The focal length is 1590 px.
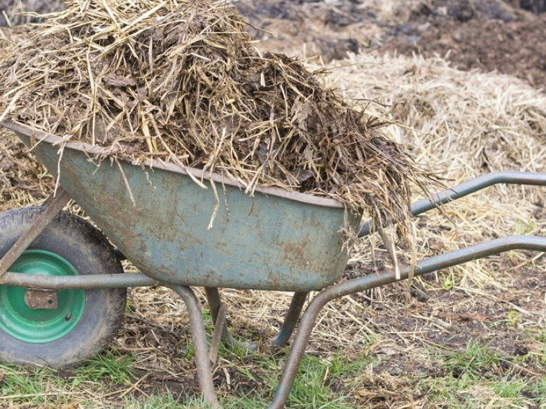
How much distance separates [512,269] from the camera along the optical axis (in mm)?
8861

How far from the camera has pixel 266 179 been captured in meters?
5.04

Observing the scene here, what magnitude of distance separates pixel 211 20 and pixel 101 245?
978 mm

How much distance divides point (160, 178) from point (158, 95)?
0.35 meters

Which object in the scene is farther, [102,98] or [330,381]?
[330,381]

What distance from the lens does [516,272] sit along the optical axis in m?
8.83

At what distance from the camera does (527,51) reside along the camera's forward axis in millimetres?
14431

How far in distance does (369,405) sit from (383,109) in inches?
193

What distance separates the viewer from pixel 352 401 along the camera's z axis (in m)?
5.96

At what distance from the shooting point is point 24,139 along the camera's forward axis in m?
5.31

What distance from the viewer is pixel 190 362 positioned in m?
6.42

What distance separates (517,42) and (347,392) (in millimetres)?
9094

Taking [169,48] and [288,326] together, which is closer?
[169,48]

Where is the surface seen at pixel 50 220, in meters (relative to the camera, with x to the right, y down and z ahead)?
(-0.78, 0.06, 5.56)

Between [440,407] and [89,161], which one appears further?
[440,407]

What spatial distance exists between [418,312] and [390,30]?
7.29m

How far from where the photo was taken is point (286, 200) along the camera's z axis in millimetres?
5000

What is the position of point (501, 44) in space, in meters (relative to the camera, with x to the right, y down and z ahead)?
(2.10, -1.47, 14.60)

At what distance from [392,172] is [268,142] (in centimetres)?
46

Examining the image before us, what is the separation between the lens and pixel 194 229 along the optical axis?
5.10 meters

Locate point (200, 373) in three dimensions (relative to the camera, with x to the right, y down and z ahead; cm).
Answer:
(-25, 58, 547)
